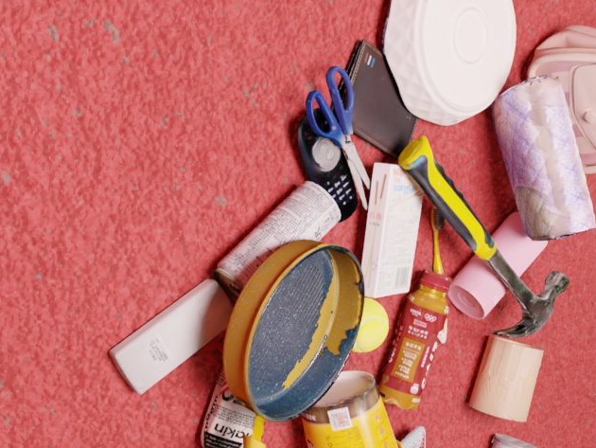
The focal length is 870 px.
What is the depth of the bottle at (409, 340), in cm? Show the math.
Edge pixels: (439, 274), (396, 406)
True span parallel to the image plane ≈ 17.6 cm
Span in pixels = √((439 − 396)² + (406 − 274)²) = 139 px
Depth = focal length × true span ÷ span in pixels = 870 × 17.6 ÷ 139 = 110.2 cm
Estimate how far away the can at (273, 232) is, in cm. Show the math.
Edge pixels: (226, 292), (329, 194)
True span parallel to the image plane ≈ 15.1 cm
Span in pixels = √((329 − 226)² + (292 − 194)²) = 142 px
Depth = focal length × true span ÷ span in pixels = 870 × 15.1 ÷ 142 = 92.5 cm
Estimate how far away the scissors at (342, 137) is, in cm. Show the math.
Edge pixels: (335, 66), (361, 207)
True span parallel to the image plane ≈ 15.8 cm
Span in pixels = √((361 − 335)² + (207 − 66)²) = 143 px
Depth = focal length × true span ÷ span in pixels = 870 × 15.8 ÷ 143 = 96.1 cm
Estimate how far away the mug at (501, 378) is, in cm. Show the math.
Edge pixels: (516, 341), (495, 417)
True span parallel to the image plane ≈ 11.3 cm
Span in pixels = √((516 − 495)² + (417 − 341)²) = 79 px
Depth = focal length × true span ÷ span in pixels = 870 × 11.3 ÷ 79 = 124.4 cm
